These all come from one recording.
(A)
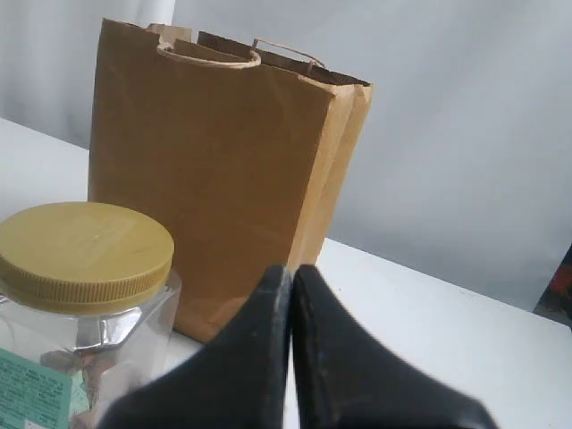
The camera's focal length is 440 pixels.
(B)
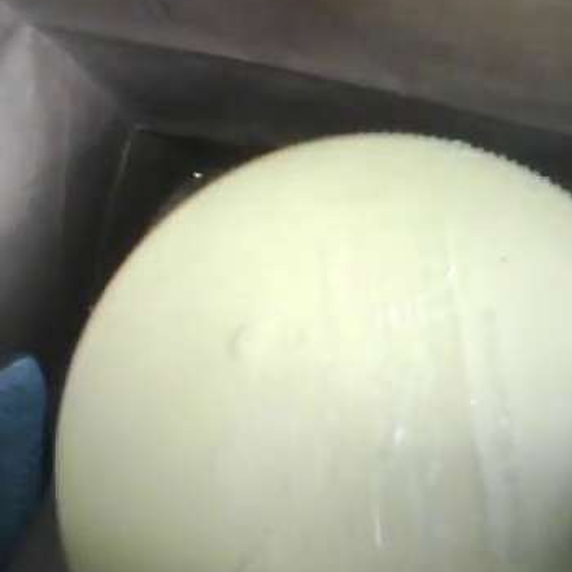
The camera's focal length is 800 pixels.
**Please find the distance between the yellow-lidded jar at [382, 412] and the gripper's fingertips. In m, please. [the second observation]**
0.055 m

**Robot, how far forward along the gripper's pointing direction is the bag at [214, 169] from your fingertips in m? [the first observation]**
0.253 m

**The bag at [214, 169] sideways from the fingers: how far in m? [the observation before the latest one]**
left 0.057 m

